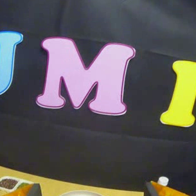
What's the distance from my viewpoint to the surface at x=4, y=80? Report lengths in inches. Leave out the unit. 31.5
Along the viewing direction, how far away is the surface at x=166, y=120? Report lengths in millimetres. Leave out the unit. 840
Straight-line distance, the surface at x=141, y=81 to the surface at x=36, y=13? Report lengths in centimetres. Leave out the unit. 52.2
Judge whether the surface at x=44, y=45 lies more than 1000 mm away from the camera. No.
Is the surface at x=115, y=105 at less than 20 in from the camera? No.
